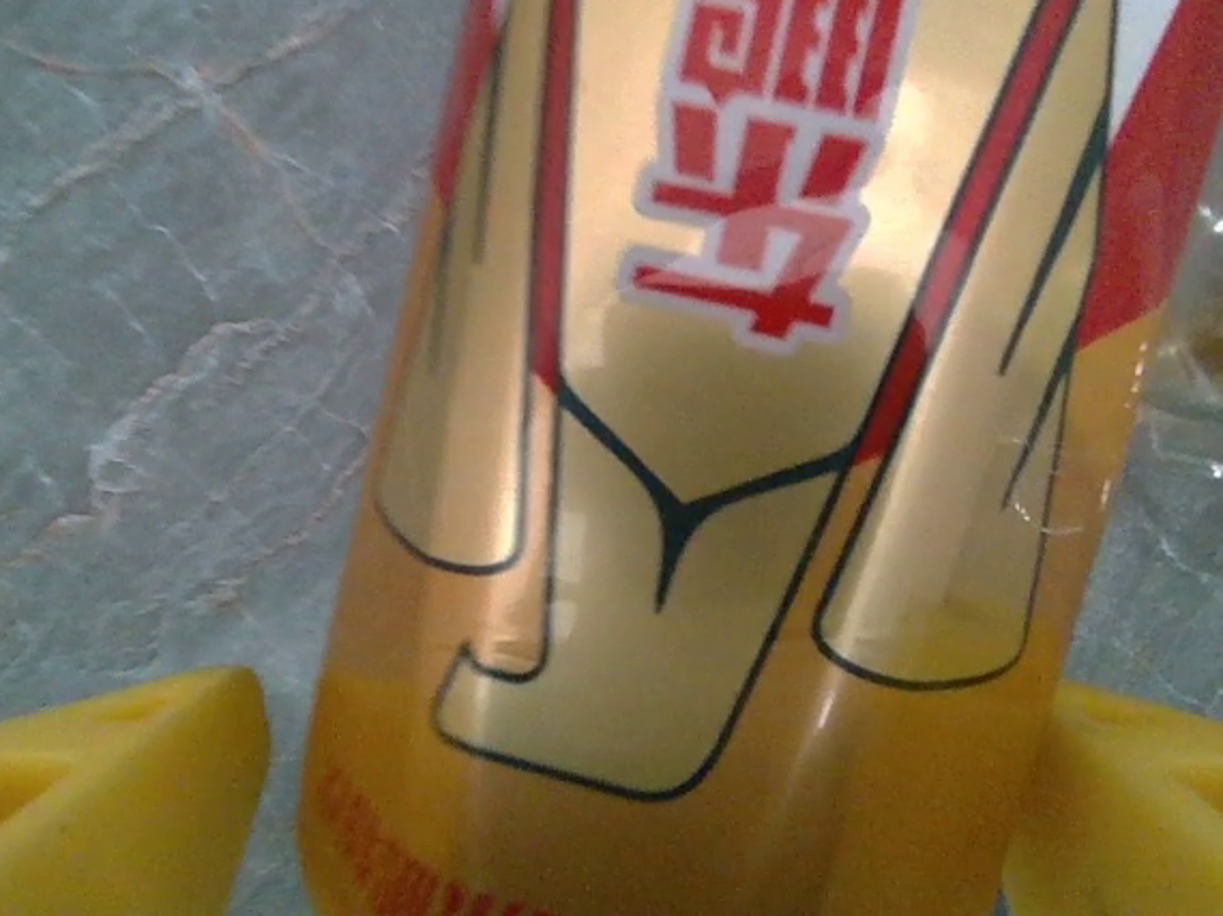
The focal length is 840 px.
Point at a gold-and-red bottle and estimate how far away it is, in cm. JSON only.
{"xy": [758, 425], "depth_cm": 5.6}
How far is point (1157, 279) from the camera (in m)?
0.063
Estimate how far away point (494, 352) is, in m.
0.062
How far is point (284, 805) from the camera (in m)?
0.126
